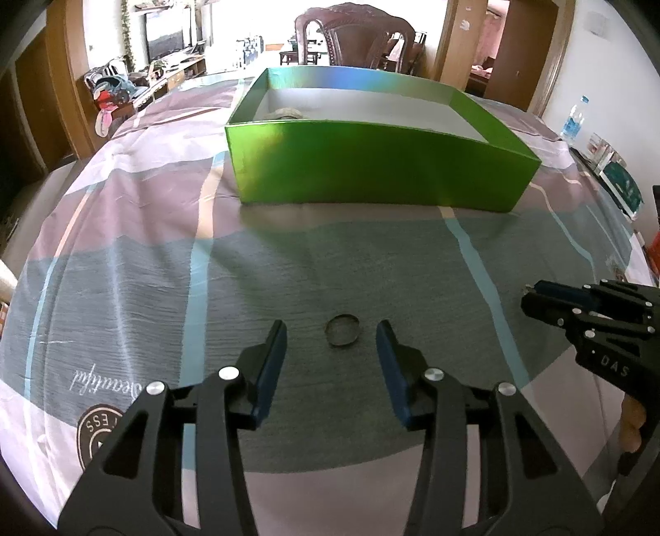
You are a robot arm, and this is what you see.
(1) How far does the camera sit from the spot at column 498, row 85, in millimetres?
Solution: About 2024 millimetres from the camera.
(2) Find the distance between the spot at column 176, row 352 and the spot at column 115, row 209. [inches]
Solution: Best guess: 6.6 inches.
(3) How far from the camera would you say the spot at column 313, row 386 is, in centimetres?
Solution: Approximately 12.3 centimetres.
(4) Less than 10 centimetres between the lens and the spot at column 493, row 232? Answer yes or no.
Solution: No.
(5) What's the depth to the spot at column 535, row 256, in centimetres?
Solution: It's 19.2 centimetres away.
